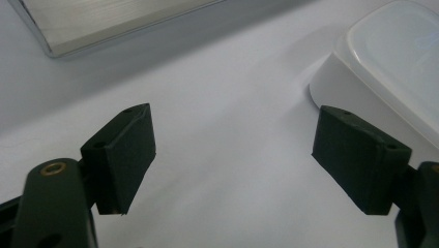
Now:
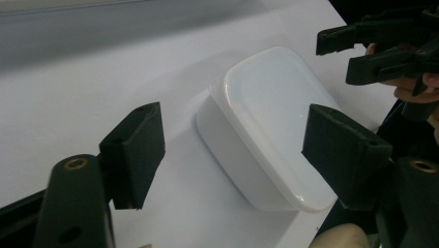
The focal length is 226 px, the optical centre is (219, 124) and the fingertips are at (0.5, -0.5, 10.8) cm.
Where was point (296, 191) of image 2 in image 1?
out of view
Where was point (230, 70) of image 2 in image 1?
[351, 29]
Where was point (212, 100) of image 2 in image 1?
[335, 61]
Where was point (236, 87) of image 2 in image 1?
[361, 44]
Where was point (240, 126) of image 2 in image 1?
[373, 80]
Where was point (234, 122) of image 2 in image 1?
[364, 77]
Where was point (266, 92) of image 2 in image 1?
[394, 46]
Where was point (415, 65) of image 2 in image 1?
out of view
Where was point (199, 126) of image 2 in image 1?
[313, 95]
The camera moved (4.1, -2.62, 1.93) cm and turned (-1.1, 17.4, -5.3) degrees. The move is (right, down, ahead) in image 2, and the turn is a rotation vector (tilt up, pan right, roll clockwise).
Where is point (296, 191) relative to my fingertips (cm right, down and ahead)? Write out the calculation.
Match in image 1: out of view, so can't triangulate
Depth ≈ 14.7 cm
Right of the camera = (x − centre x) × depth / focal length = (296 − 219) × 14.7 / 226 = 5.0 cm
Down from the camera = (y − centre y) × depth / focal length = (191 − 124) × 14.7 / 226 = 4.4 cm
Offset = (right, down, depth) − fingertips = (5.0, 4.4, 14.7) − (0.5, -0.5, 10.8) = (4.5, 4.9, 3.9) cm
Between the fingers? no
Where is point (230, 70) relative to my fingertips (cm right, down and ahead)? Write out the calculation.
Match in image 1: (351, 29)
Lens distortion: small
Without the rotation = (351, 29) rotated by (1.1, -17.4, 5.3) degrees = (278, 44)
Disparity in x = 278 − 230 = 48 px
Pixels from centre = 278 − 219 = 59 px
Depth = (focal length × move right − pixels from centre × move ahead) / disparity = (226 × 4.1 − 59 × 1.93) / 48 = (926.6 − 113.87) / 48 = 812.73 / 48 = 16.9 cm
Right of the camera = (x − centre x) × depth / focal length = (230 − 219) × 16.9 / 226 = 0.8 cm
Down from the camera = (y − centre y) × depth / focal length = (70 − 124) × 16.9 / 226 = -4.0 cm
Offset = (right, down, depth) − fingertips = (0.8, -4.0, 16.9) − (0.5, -0.5, 10.8) = (0.3, -3.5, 6.1) cm
Between the fingers? no
